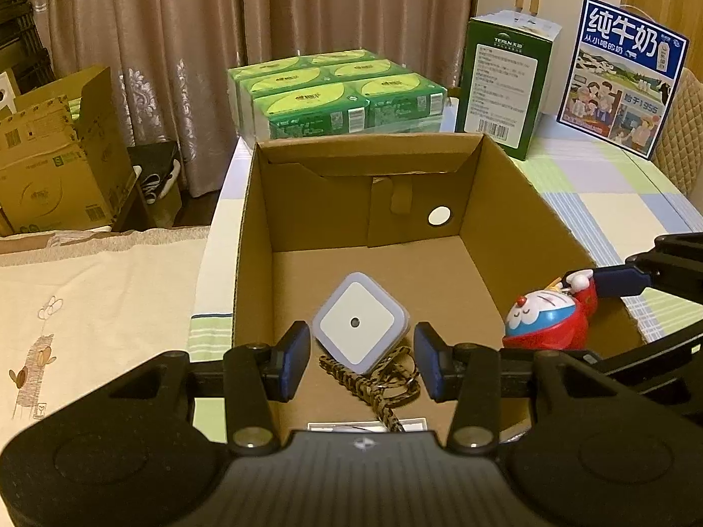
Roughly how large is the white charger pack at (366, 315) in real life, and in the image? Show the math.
Actual size ≈ 6.3 cm
Edges: (331, 355), (386, 293)
Size in pixels = √((386 - 331)² + (355 - 293)²) = 83 px
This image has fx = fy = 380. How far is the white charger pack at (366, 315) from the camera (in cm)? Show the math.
Depth = focal length × actual size / size in pixels = 380 × 6.3 / 83 = 28.8 cm
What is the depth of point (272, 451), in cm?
5.7
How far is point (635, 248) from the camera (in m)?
0.416
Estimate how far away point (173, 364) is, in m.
0.084
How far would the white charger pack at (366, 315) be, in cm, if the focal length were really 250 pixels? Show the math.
Depth = focal length × actual size / size in pixels = 250 × 6.3 / 83 = 19.0 cm
